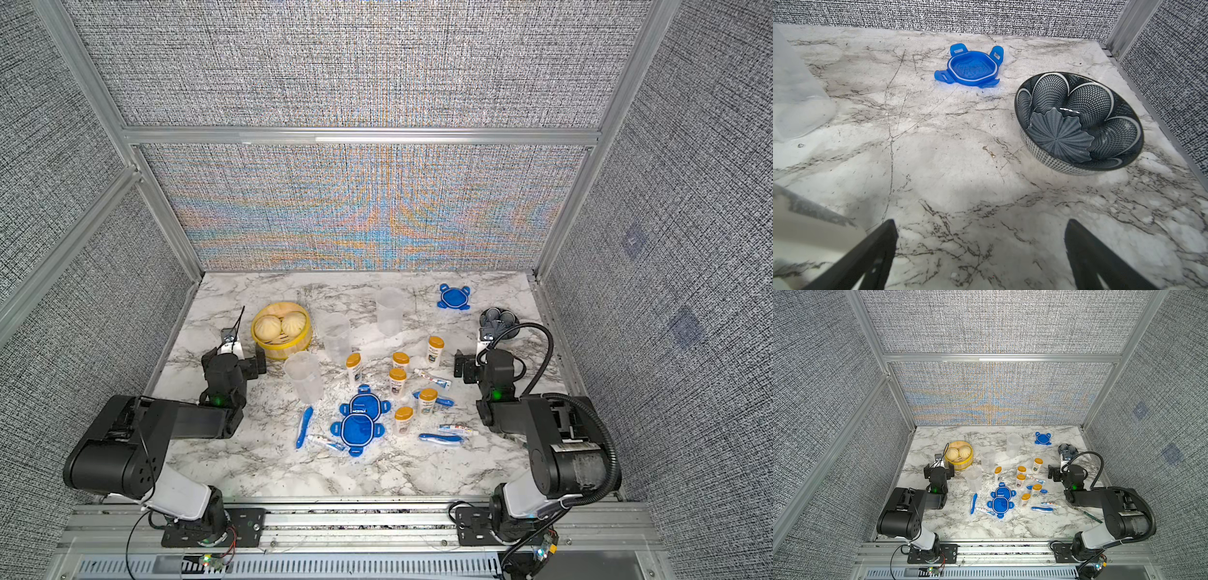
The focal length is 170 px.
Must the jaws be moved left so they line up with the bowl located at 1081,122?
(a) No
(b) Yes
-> (a)
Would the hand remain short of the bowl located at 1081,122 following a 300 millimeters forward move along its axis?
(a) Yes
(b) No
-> (b)
